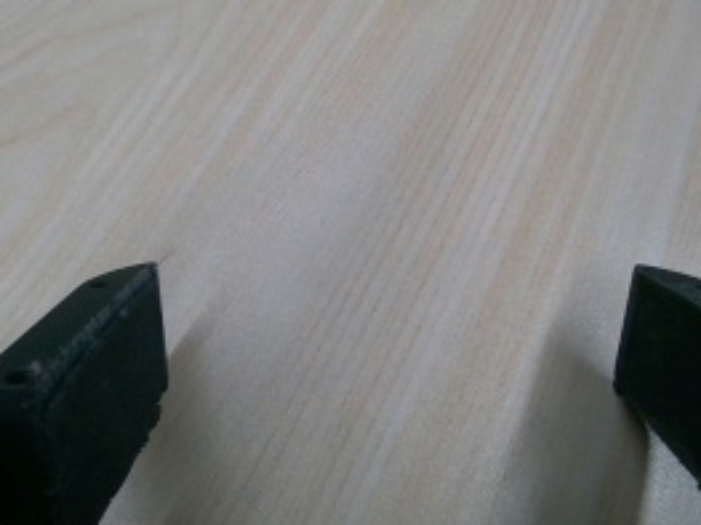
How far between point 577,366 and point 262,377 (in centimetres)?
5.7

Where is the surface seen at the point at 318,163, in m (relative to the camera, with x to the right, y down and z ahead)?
(-0.007, -0.021, 0.126)

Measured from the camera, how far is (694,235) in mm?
119

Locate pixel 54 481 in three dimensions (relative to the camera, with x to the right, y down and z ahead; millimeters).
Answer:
(-32, 24, 62)

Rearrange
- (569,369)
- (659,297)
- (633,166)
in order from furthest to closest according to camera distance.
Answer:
(633,166)
(569,369)
(659,297)

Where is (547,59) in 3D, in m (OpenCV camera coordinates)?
(0.048, -0.050, 0.142)

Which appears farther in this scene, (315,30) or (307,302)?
(315,30)

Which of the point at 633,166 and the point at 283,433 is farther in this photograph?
the point at 633,166

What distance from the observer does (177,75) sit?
5.42 inches

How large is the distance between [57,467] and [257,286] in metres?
0.055

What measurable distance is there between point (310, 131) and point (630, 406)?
8.5 cm

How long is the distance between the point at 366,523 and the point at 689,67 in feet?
0.425

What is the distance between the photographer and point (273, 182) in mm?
123

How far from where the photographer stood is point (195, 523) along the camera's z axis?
0.092m

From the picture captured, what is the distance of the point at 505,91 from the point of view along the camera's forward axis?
137 millimetres

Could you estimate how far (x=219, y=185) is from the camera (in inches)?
4.84

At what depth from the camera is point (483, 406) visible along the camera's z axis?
102mm

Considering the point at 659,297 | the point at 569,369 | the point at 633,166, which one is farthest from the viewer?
the point at 633,166

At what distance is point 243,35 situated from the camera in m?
0.145

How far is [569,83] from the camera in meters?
0.138

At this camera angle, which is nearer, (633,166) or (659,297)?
(659,297)

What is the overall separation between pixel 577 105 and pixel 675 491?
0.276 feet

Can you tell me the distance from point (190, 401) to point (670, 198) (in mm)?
105
